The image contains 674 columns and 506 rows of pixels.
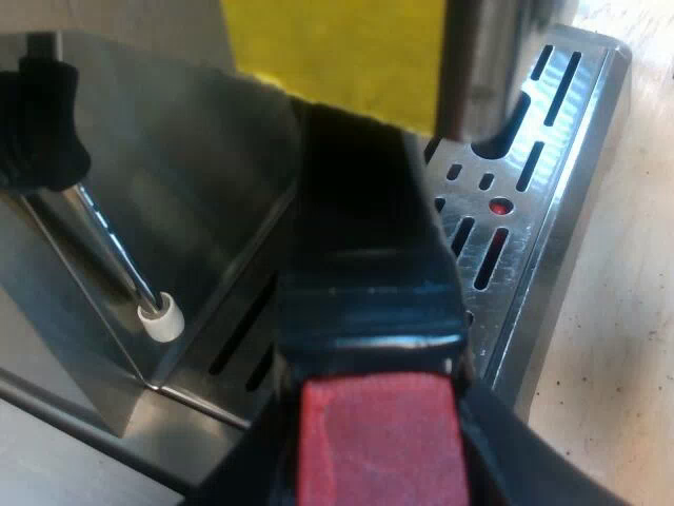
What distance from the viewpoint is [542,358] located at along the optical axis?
0.871 ft

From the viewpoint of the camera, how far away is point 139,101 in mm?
181

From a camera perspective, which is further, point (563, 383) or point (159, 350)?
point (563, 383)

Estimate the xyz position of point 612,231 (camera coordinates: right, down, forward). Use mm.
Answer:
(146, -21, 352)

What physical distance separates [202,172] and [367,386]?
0.158m

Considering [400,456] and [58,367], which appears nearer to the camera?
[400,456]

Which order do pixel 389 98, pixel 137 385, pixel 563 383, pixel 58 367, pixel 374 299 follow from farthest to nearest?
pixel 563 383
pixel 137 385
pixel 58 367
pixel 374 299
pixel 389 98

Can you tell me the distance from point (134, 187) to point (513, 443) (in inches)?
5.57

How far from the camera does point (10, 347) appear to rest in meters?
0.207

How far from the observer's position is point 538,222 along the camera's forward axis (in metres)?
0.282

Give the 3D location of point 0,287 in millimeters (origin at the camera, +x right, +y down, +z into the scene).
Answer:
(-90, 5, 168)

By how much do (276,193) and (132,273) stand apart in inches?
3.90

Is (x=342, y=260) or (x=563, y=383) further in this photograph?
(x=563, y=383)

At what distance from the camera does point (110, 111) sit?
0.170 metres

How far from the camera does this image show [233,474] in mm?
82

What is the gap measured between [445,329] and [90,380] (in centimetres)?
16.3

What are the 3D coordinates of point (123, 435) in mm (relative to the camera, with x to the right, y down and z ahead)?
(-79, 60, 231)

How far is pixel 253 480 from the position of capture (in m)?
0.081

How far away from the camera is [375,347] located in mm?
83

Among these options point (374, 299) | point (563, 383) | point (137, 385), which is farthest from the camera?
point (563, 383)

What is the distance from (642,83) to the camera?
42.9 centimetres

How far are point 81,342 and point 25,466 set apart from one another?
5.7cm
